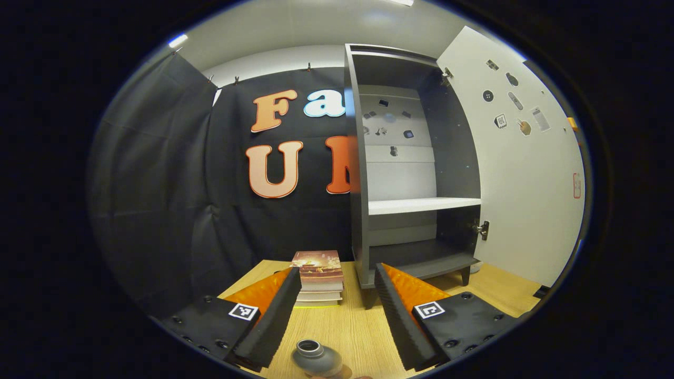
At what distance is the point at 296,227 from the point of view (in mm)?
769

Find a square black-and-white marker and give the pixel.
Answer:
[244,310]

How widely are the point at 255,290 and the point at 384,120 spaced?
0.726m

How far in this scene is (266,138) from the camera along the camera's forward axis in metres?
0.780

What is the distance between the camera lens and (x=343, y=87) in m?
0.796

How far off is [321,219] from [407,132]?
1.901ft

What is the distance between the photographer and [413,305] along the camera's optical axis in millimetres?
71

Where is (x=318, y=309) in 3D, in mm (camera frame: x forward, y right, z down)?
(396, -54, 417)

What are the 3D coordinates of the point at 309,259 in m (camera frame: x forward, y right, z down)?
(0.555, -0.093, 0.281)

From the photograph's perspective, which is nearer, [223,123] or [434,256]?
[434,256]

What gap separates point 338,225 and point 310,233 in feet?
0.468

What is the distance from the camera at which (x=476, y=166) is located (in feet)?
1.183

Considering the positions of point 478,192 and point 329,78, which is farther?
point 329,78

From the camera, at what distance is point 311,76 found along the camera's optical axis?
2.636ft

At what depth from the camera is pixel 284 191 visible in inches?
30.24

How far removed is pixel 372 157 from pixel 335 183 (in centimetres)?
21.9

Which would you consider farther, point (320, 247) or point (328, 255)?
point (320, 247)

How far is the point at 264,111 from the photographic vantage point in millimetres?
788
